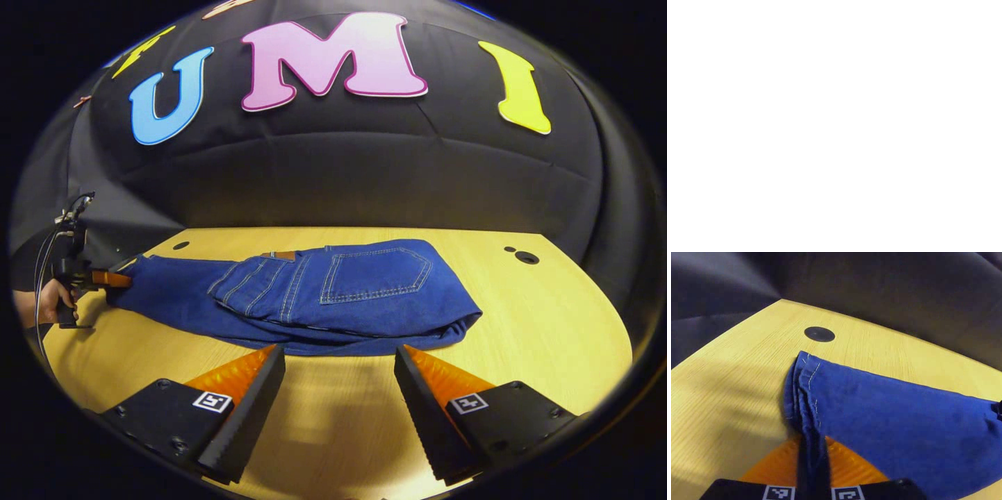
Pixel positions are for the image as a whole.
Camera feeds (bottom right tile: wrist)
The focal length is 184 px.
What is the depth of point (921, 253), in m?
0.23
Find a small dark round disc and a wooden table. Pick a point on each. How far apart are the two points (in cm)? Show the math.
Small dark round disc: at (818, 333), depth ≈ 32.5 cm
Wooden table: at (695, 410), depth ≈ 15.1 cm
Difference across the image ≈ 16.8 cm
Depth difference = 32.5 - 15.1 = 17.4 cm
Total distance = sqrt(difference across the image^2 + depth difference^2) = sqrt(16.8^2 + 17.4^2) = 24.2 cm
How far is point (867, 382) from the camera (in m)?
0.23
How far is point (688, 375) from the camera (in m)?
0.19
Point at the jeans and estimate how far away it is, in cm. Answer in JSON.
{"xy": [909, 421], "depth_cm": 17.8}
